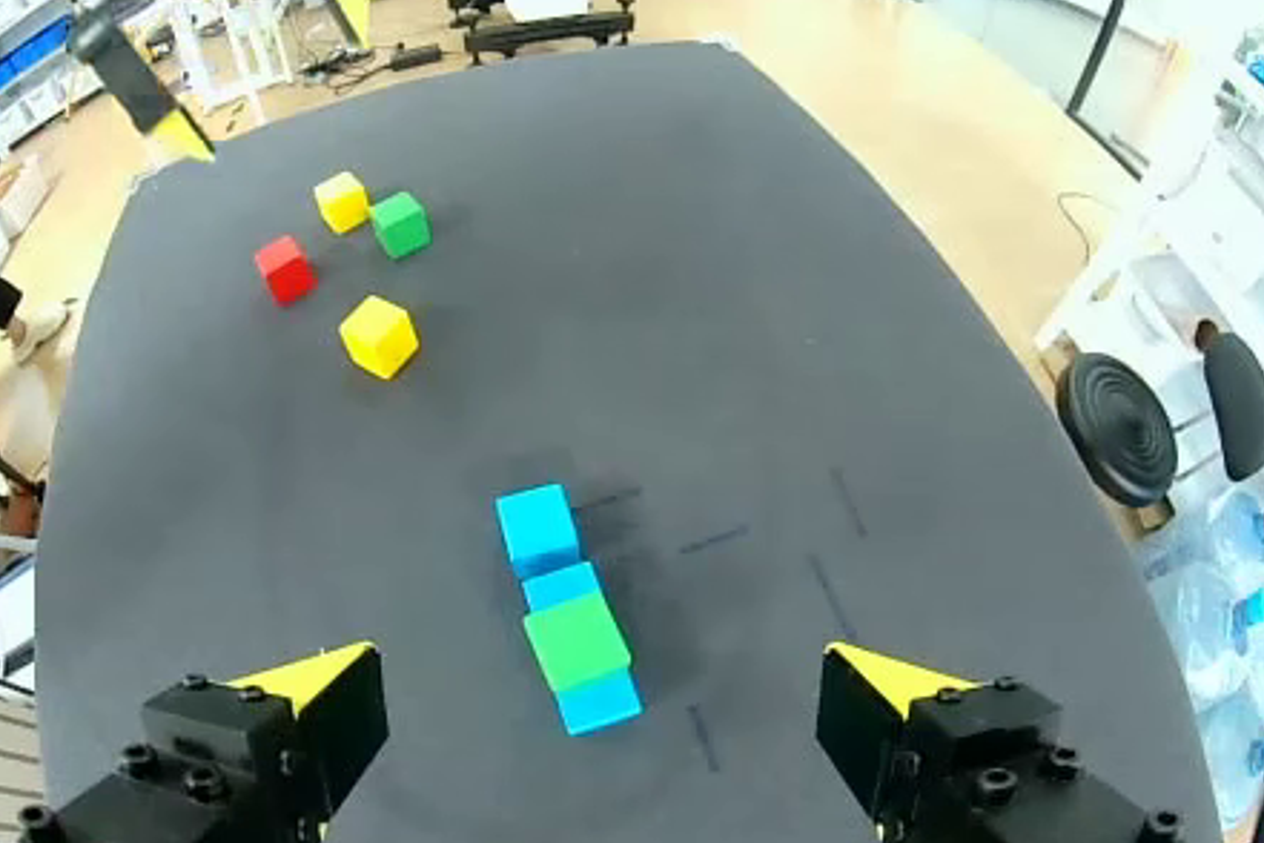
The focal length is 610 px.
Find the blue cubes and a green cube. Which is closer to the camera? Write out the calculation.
Blue cubes: at (540, 526), depth ≈ 25.8 cm
Green cube: at (580, 637), depth ≈ 20.5 cm
Comparison: 20.5 < 25.8
Closer: green cube
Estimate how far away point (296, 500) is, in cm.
29.0
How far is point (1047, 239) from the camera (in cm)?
162.8
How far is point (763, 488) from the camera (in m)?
0.303
